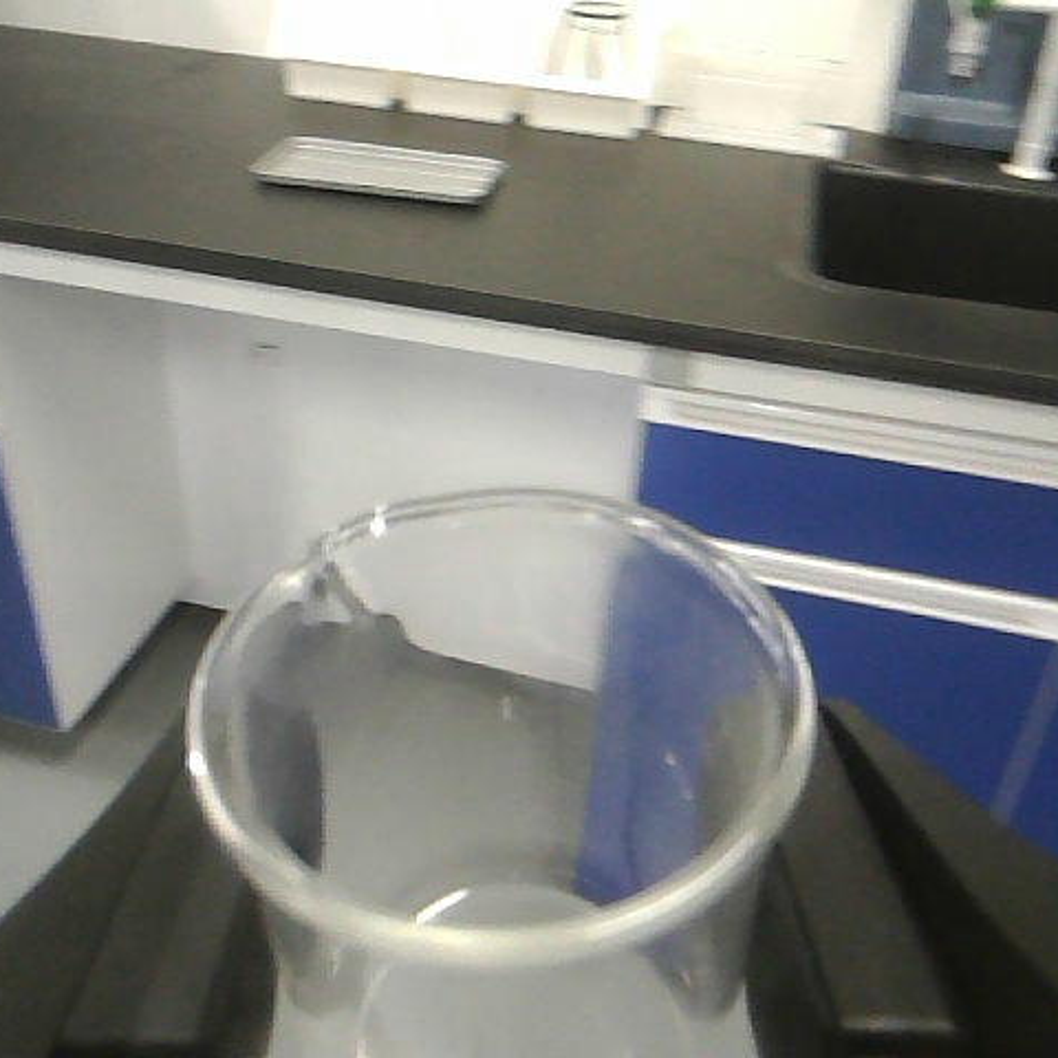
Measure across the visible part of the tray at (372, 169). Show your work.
Actual span ≈ 25.2 cm
Edge pixels: (262, 157), (496, 184)
Span in the image = sqrt((496 - 262)^2 + (184 - 157)^2) = 236 px
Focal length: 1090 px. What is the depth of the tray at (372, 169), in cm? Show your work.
Depth = focal length * actual span / span in the image = 1090 * 25.2 / 236 = 116.4 cm
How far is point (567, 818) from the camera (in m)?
0.138
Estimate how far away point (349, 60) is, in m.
1.355
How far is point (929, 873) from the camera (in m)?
0.086
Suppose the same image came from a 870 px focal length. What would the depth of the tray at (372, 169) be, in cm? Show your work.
Depth = focal length * actual span / span in the image = 870 * 25.2 / 236 = 92.9 cm
